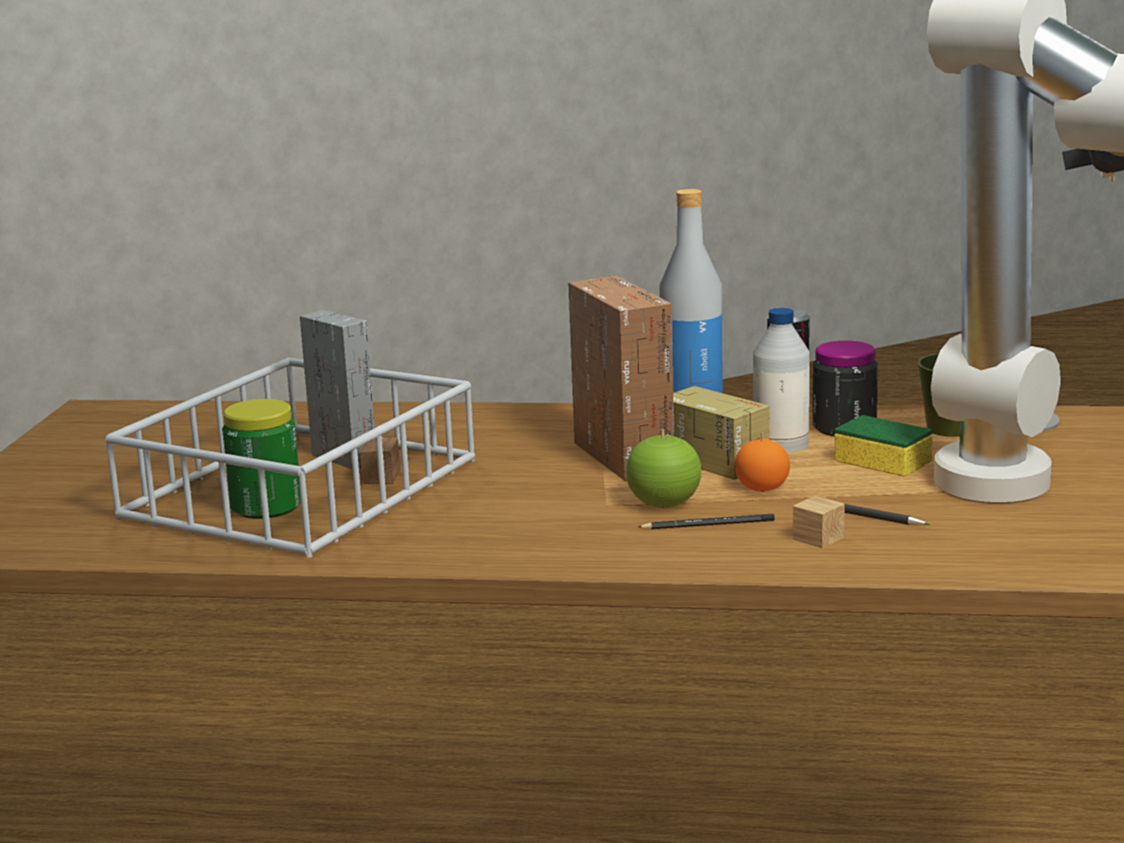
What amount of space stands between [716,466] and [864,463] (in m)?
0.173

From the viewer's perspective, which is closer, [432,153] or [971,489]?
[971,489]

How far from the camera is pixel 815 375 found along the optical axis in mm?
2150

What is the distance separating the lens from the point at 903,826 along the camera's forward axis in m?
3.030

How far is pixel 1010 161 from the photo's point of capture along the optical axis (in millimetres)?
1813

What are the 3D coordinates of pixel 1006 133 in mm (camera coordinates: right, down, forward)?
(457, -296, 1802)

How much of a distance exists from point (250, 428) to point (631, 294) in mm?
463

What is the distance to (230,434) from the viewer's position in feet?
6.365

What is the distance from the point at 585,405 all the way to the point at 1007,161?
581mm

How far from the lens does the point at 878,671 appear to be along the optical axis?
11.782ft

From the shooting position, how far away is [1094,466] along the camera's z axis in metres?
2.022

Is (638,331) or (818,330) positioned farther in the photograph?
(818,330)

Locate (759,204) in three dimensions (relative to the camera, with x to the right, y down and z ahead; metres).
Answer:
(0.611, -0.672, 5.440)

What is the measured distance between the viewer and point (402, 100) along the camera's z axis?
4.792m

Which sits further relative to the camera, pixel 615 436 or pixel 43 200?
pixel 43 200

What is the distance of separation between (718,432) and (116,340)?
290.6 cm

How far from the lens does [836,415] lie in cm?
213.9
